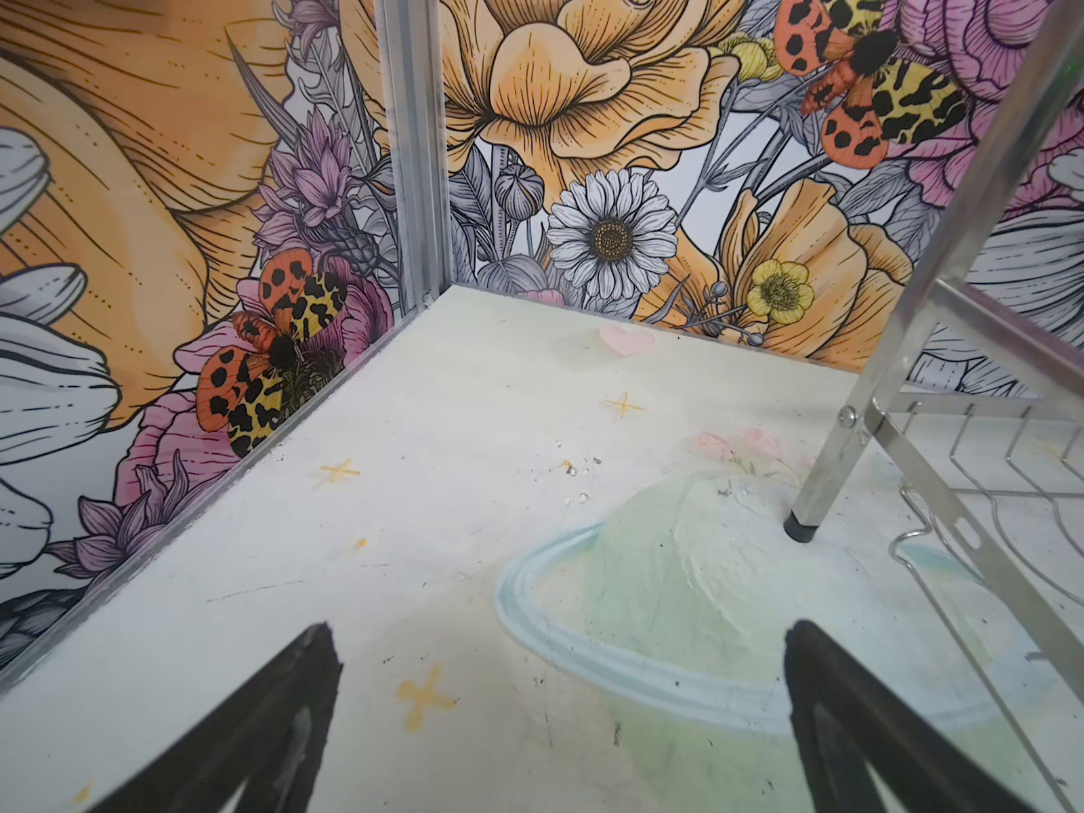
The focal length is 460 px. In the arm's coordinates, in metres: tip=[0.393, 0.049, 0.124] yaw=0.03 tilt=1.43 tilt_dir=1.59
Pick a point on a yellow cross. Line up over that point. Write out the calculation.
Yellow cross: pixel (423, 696)
Spot straight below the gripper: below the picture
Error right in the picture ≈ -0.046 m
Error up in the picture ≈ 0.039 m
Picture right, in the arm's axes = (cos(yaw), sin(yaw)) = (cos(0.03), sin(0.03)) = (1.000, 0.030)
Picture up, in the arm's axes = (-sin(yaw), cos(yaw)) = (-0.030, 1.000)
Move = error right × picture right + error up × picture up = -0.046 × (1.000, 0.030) + 0.039 × (-0.030, 1.000) = (-0.047, 0.038) m
New position = tip + move = (0.393, 0.049) + (-0.047, 0.038) = (0.346, 0.087) m
Length of the move = √((-0.047)² + 0.038²) = 0.060 m
Lined up before moving (within 0.02 m)? 0.060 ≥ 0.02, so no
